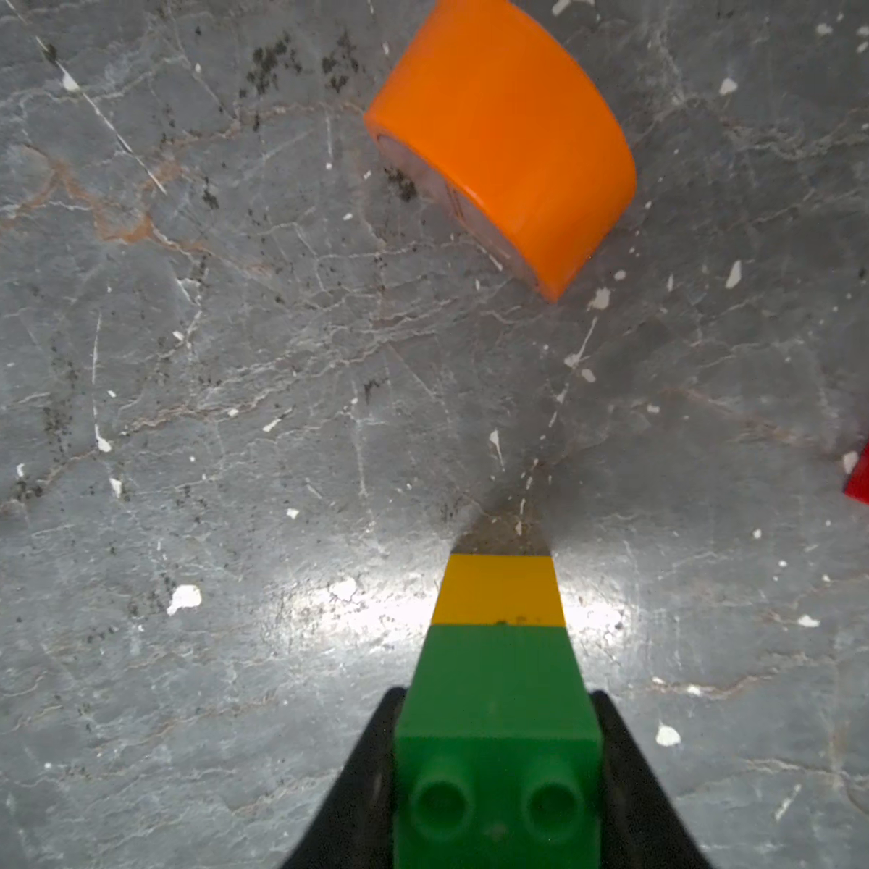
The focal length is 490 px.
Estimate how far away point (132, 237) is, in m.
0.139
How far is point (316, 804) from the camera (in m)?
0.165
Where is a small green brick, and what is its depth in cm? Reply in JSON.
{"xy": [500, 740], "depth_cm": 7.5}
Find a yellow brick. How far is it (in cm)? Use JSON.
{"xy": [494, 589], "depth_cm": 12.7}
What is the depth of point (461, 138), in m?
0.099
